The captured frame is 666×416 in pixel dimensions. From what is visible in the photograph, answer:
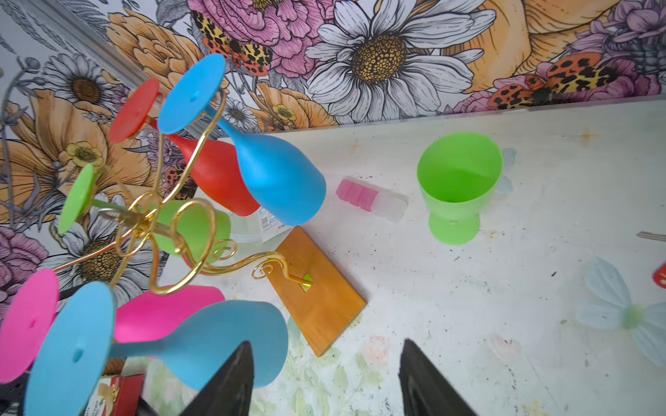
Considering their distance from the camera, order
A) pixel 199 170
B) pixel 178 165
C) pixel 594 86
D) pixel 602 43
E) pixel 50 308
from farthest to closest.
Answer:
pixel 178 165 → pixel 594 86 → pixel 602 43 → pixel 199 170 → pixel 50 308

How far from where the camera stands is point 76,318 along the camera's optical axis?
145 millimetres

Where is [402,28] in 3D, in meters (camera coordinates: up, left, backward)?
(0.277, -0.119, -0.366)

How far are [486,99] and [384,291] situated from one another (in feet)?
1.25

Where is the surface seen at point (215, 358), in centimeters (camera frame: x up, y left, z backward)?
(-10.5, 8.9, -18.7)

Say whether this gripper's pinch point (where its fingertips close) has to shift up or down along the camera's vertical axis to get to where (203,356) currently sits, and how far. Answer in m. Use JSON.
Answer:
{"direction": "down", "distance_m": 0.051}

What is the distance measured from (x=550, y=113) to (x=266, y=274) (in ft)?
1.88

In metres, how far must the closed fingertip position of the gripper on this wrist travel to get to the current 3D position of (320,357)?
0.37

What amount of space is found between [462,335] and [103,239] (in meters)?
0.82

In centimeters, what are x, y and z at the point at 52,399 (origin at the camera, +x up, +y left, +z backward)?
(-9.1, 14.8, -12.5)

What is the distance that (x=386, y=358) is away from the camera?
0.37m

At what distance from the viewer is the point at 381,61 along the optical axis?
426 mm

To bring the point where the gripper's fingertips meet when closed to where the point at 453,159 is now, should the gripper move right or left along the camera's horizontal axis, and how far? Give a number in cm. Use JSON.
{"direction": "right", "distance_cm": 15.9}

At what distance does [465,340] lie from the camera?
0.33 meters

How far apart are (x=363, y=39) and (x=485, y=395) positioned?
0.53 meters

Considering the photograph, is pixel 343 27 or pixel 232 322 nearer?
pixel 232 322

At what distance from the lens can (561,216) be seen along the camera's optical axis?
32.9 cm

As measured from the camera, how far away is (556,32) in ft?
1.05

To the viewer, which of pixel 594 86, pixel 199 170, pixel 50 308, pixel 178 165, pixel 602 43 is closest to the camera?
pixel 50 308

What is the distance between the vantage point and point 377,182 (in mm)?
471

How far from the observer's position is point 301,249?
0.48 m

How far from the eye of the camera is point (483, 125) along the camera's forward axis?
416mm

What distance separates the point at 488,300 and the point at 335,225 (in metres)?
0.28

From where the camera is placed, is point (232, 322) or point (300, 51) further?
point (300, 51)

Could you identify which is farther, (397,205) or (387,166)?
(387,166)

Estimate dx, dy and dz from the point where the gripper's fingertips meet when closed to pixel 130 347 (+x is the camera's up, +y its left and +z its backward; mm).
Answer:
(-32, 134, -63)

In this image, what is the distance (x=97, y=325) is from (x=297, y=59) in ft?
1.61
